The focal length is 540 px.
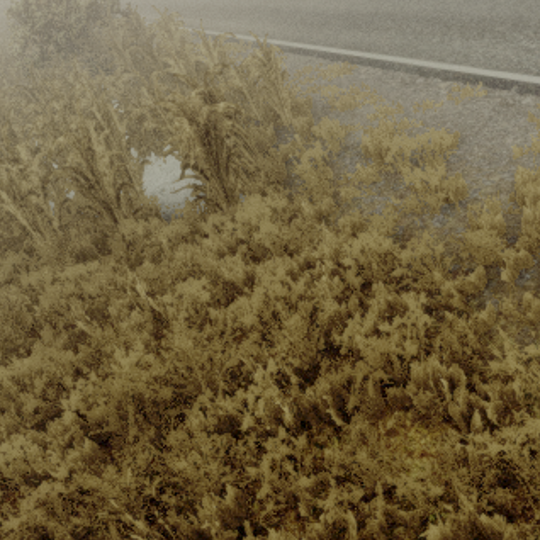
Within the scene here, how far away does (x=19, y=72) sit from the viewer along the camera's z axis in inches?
692

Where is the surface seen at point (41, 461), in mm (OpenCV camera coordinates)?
(-1805, 1488, 5060)

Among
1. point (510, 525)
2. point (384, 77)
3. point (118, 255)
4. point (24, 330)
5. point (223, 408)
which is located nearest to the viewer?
point (510, 525)

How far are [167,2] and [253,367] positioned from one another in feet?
91.3

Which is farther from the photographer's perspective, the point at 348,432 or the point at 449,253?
the point at 449,253

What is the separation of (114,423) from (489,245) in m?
3.59

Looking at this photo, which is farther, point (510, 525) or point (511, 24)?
point (511, 24)

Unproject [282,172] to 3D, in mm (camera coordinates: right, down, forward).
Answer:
(214, -1468, 7907)

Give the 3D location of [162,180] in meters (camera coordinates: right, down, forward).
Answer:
(-1.88, -1.67, 9.98)

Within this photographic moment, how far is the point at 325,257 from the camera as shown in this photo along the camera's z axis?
581 centimetres

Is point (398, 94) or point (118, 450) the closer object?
point (118, 450)

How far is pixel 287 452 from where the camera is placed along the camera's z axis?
402 cm

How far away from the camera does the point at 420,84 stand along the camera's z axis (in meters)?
8.92

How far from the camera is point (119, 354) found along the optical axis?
5242mm

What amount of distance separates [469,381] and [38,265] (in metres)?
5.72

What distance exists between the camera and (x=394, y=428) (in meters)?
4.30

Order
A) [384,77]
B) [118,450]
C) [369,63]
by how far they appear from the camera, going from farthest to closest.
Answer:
[369,63] > [384,77] > [118,450]

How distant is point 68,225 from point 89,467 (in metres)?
4.53

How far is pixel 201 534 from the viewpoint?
4062mm

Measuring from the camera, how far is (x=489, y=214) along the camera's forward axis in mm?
5045

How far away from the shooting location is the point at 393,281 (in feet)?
18.1

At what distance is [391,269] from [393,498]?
7.74 feet

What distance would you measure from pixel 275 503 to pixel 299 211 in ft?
12.3
